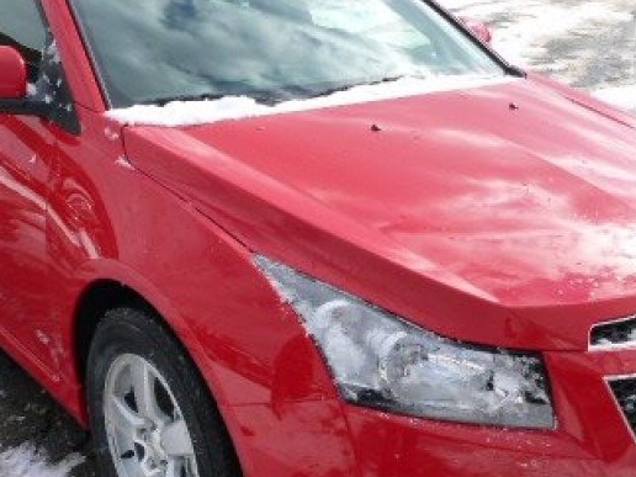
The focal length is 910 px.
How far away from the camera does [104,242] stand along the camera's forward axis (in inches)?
91.9

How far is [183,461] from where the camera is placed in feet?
7.66

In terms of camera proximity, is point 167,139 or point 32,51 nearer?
point 167,139

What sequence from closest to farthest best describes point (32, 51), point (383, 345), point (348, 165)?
point (383, 345) < point (348, 165) < point (32, 51)

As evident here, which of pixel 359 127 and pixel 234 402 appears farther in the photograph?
pixel 359 127

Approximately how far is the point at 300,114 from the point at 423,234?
765 millimetres

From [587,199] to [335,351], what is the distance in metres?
0.80

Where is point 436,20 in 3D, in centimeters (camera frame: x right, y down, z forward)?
(47, -87, 361)

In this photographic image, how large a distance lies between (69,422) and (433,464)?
180cm

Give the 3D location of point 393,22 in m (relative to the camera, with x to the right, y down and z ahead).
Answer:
(0.28, -0.81, 3.40)

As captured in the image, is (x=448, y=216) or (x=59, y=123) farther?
(x=59, y=123)

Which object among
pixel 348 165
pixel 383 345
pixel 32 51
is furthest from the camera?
pixel 32 51

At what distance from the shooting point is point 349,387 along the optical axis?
5.97 feet

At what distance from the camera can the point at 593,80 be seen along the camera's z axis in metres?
9.98

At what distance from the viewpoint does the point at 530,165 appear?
2390 mm

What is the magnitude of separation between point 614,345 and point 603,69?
9631 millimetres

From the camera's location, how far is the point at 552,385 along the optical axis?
1.80 m

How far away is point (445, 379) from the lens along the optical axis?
1.81 m

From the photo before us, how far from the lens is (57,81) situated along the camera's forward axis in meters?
2.60

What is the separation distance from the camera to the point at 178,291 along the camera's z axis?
2.09 metres

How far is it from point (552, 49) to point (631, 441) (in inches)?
439

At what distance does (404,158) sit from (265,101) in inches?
20.9

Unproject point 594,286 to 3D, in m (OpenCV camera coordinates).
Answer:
(0.57, 0.10, 1.86)
